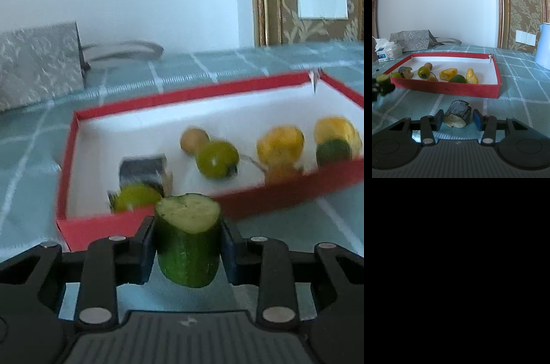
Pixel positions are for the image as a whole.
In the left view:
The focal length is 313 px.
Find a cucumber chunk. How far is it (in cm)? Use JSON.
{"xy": [188, 239], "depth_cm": 12.9}
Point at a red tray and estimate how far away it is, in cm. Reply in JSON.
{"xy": [274, 200], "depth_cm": 21.8}
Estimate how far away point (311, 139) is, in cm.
31.2
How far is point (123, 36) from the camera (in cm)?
77.2
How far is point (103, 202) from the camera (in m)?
0.254
